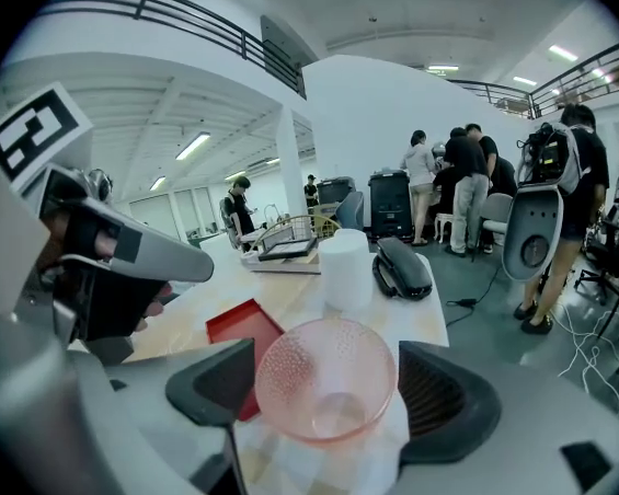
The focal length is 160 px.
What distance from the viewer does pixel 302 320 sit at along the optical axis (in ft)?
0.82

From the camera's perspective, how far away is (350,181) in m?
2.37

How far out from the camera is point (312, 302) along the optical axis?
0.29 m

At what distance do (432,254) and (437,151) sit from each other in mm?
1666

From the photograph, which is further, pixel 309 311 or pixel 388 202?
pixel 388 202

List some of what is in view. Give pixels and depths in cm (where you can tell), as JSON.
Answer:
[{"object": "tray", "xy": [248, 329], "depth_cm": 24.3}, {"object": "cup", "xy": [325, 380]}]

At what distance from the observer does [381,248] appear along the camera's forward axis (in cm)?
32.2

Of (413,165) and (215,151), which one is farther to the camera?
(215,151)

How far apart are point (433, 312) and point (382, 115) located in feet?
10.21

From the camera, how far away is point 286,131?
87.12 inches

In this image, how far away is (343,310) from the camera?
0.25m

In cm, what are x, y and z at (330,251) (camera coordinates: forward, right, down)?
(23.0, 2.9, 0.5)

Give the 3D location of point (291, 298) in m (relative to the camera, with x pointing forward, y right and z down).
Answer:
(0.316, -0.035, 0.100)

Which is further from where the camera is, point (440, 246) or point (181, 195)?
point (181, 195)

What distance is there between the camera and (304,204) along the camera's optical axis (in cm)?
255.6

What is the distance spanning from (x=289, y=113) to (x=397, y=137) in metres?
1.71

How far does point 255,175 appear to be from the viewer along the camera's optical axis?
470.9 centimetres

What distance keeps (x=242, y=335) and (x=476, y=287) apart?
166.0cm
